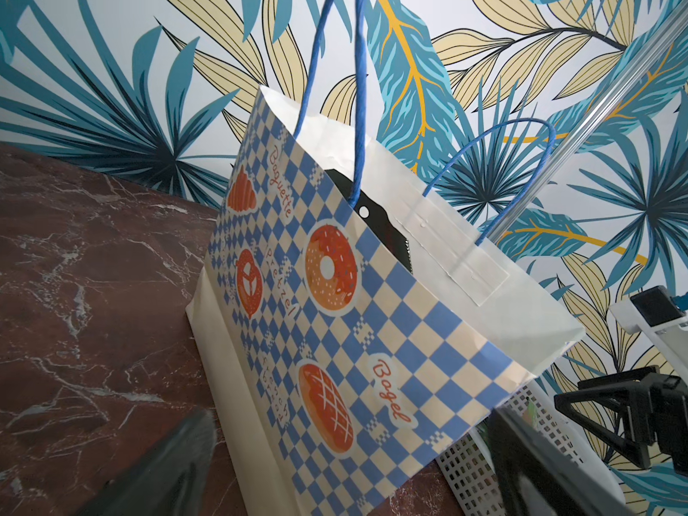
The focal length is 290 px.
Query: What's the z-distance of the spot at pixel [390, 473] from the camera? Reply in plain English.
Result: That's 5.9 inches.
Query: Order the spot at pixel [308, 285] and the spot at pixel [89, 330] by distance to the camera: which is closest? Reply in plain English.
Result: The spot at pixel [308, 285] is in front.
Query: Which is further into the scene, the spot at pixel [68, 488] or the spot at pixel [562, 158]? Reply in plain English.
Result: The spot at pixel [562, 158], by depth.
Query: Give an estimate of the distance between the spot at pixel [81, 90] and the spot at pixel [89, 330]. Reply in plain English.
Result: 14.1 inches
Query: So how far away from us is the spot at pixel [247, 51] in this picture? Reply in plain English.
Result: Looks like 18.7 inches.
Query: How far into the scene is the spot at pixel [81, 90], counting from the camera? Reply in plain English.
Result: 17.3 inches, roughly.
Query: Calculate the distance from the spot at pixel [308, 285] to the spot at pixel [247, 51]. Reply in plain English.
Result: It comes to 18.3 inches.
